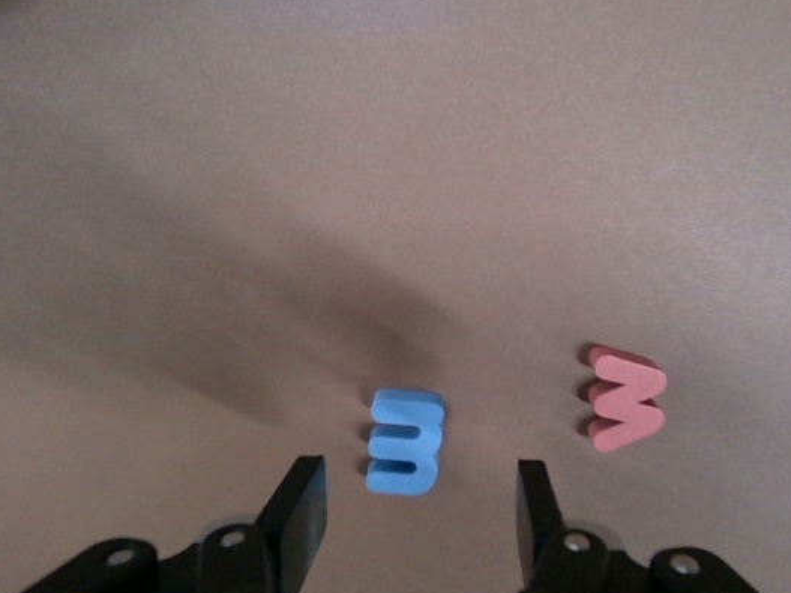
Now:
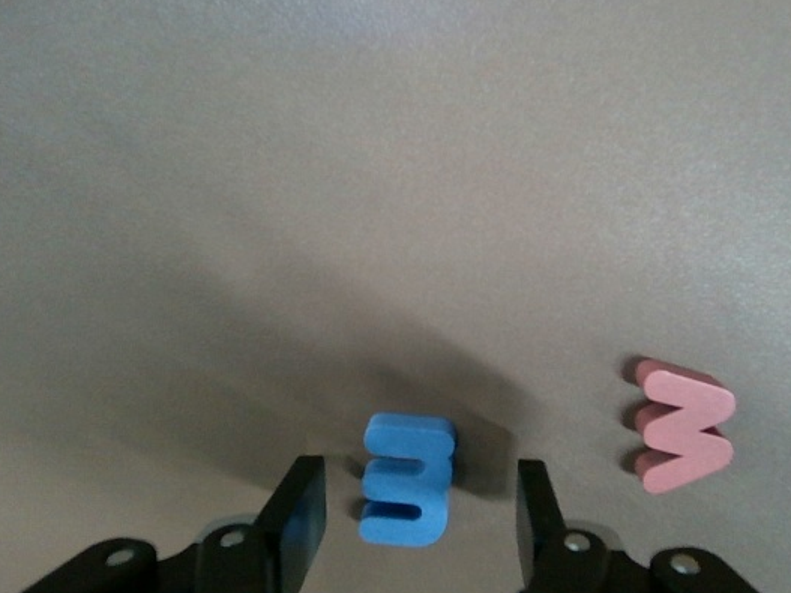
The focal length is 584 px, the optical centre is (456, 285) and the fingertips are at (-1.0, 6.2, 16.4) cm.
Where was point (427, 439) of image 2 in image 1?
[422, 410]
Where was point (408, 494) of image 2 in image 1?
[406, 454]
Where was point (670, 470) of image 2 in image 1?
[615, 433]
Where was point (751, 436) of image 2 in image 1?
[679, 406]
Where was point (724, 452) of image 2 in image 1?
[657, 419]
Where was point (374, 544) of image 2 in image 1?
[377, 493]
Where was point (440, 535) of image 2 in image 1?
[431, 485]
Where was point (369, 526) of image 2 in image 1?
[374, 479]
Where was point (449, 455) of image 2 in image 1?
[439, 423]
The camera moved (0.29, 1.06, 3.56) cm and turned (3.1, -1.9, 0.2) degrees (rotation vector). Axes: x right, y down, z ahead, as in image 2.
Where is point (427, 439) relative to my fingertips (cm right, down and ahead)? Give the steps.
In image 1: (422, 410)
Lens distortion: small
Without the rotation = (422, 410) rotated by (-3.1, 1.9, -0.2) degrees = (442, 443)
Disparity in x = 442 - 427 = 15 px
Pixels from centre = 442 - 456 = -14 px
Depth = (focal length * move right - pixels from centre * move ahead) / disparity = (584 * 0.29 - (-14) * 3.56) / 15 = (169.36 - (-49.84)) / 15 = 219.2 / 15 = 14.6 cm
Right of the camera = (x - centre x) * depth / focal length = (427 - 456) * 14.6 / 584 = -0.7 cm
Down from the camera = (y - centre y) * depth / focal length = (439 - 285) * 14.6 / 584 = 3.9 cm
Offset = (right, down, depth) - fingertips = (-0.7, 3.9, 14.6) - (-1.0, 6.2, 16.4) = (0.3, -2.3, -1.8) cm
Between the fingers? no
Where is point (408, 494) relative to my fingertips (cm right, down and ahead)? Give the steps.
In image 1: (406, 454)
Lens distortion: small
Without the rotation = (406, 454) rotated by (-3.1, 1.9, -0.2) degrees = (425, 489)
Disparity in x = 425 - 408 = 17 px
Pixels from centre = 425 - 456 = -31 px
Depth = (focal length * move right - pixels from centre * move ahead) / disparity = (584 * 0.29 - (-31) * 3.56) / 17 = (169.36 - (-110.36)) / 17 = 279.72 / 17 = 16.5 cm
Right of the camera = (x - centre x) * depth / focal length = (408 - 456) * 16.5 / 584 = -1.4 cm
Down from the camera = (y - centre y) * depth / focal length = (494 - 285) * 16.5 / 584 = 5.9 cm
Offset = (right, down, depth) - fingertips = (-1.4, 5.9, 16.5) - (-1.0, 6.2, 16.4) = (-0.4, -0.3, 0.1) cm
Between the fingers? yes
